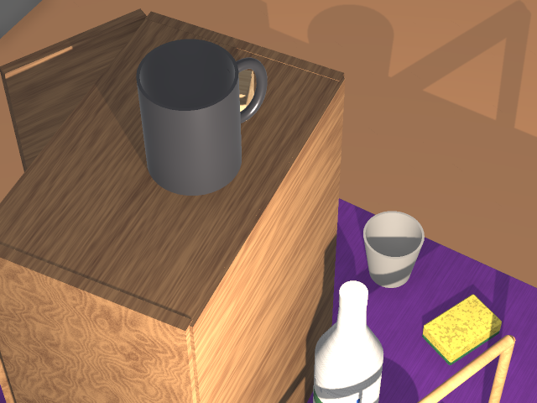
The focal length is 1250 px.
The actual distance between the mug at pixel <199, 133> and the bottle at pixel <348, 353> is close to 0.39 m.
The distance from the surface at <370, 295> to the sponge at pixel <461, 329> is 0.14 m.
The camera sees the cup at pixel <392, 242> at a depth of 1.68 m.
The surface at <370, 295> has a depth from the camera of 1.66 m.
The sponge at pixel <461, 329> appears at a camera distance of 1.59 m.
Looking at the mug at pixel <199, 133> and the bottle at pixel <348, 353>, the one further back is the bottle.
